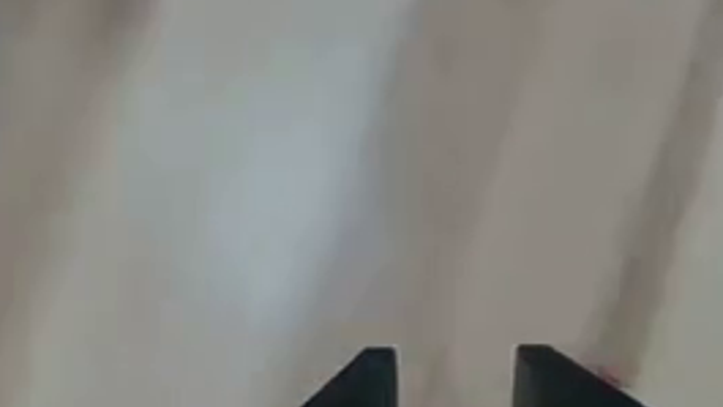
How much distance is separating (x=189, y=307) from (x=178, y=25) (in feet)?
0.329

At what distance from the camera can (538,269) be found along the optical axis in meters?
0.280

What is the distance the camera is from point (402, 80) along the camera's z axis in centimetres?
29.8

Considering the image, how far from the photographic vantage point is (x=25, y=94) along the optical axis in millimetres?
332

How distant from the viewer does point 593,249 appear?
27.6 cm

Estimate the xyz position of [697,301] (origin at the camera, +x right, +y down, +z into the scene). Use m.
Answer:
(0.103, 0.030, 0.267)

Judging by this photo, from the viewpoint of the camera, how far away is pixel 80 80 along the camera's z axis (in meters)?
0.327

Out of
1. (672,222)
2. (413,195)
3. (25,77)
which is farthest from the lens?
(25,77)

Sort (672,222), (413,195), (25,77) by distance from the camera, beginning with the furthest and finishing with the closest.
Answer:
(25,77) → (413,195) → (672,222)

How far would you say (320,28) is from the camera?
30.7 cm

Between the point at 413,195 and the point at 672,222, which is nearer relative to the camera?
the point at 672,222

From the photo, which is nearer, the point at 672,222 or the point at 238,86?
the point at 672,222

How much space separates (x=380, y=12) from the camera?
0.992 feet

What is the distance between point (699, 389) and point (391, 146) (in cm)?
12.4

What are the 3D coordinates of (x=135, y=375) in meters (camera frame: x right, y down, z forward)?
(-0.079, 0.060, 0.309)

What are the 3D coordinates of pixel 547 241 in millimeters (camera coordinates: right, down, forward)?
(59, 12, 280)

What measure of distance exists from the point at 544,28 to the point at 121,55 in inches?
5.94

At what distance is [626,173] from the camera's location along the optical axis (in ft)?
0.908

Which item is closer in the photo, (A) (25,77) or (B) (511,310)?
(B) (511,310)

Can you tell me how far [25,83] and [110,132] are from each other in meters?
0.041

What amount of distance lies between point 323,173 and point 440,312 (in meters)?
0.061

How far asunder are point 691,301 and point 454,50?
11.1cm

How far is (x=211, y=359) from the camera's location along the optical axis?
11.91 inches
